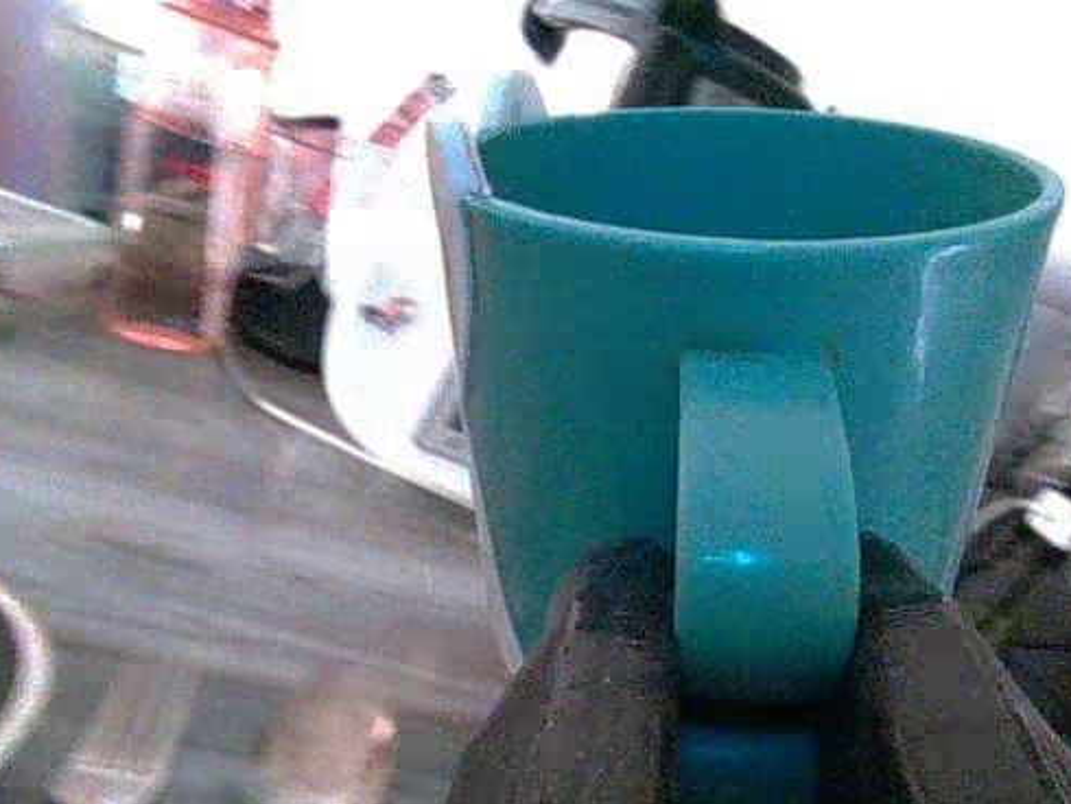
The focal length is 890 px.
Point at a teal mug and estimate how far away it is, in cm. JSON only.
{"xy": [739, 322], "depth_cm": 8.9}
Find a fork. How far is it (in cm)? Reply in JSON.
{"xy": [112, 776], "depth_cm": 24.5}
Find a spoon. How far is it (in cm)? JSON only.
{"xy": [318, 791], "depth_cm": 25.5}
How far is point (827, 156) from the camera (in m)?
0.158
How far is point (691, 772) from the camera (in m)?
0.076
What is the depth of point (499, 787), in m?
0.061
